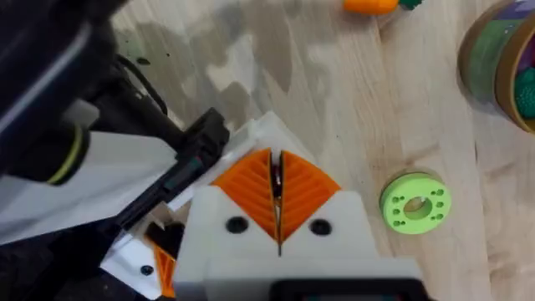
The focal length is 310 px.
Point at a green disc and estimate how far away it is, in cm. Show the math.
Location: (415, 196)
Opposite edges: (380, 203), (450, 203)
Apparent span = 450 - 380 = 70 px
True span: about 9.2 cm
Depth = focal length * true span / apparent span = 310 * 9.2 / 70 = 40.7 cm
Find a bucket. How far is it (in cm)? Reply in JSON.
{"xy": [493, 53], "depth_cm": 28.8}
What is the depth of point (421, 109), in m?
0.376
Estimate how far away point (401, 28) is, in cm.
34.1
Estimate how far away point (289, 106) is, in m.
0.373
